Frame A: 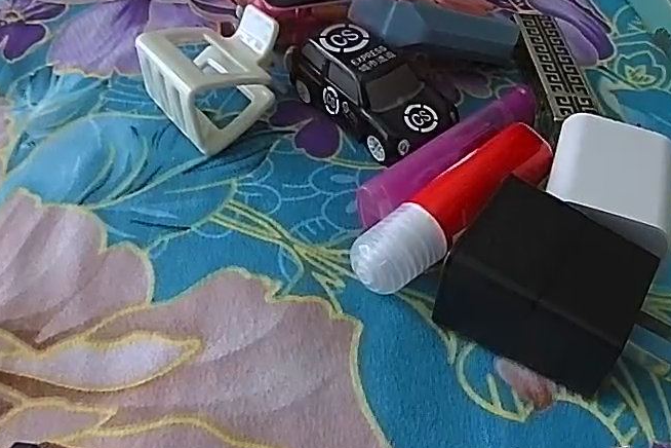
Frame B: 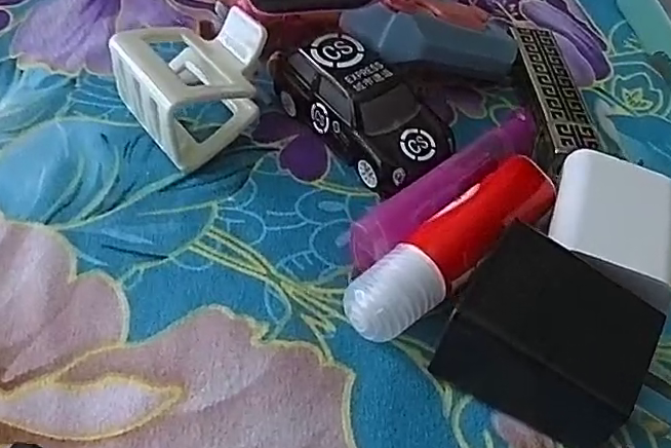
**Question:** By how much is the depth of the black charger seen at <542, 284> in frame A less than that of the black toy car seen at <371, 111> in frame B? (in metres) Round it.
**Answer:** 0.05 meters.

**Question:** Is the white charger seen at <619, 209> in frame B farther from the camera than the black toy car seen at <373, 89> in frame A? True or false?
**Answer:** False.

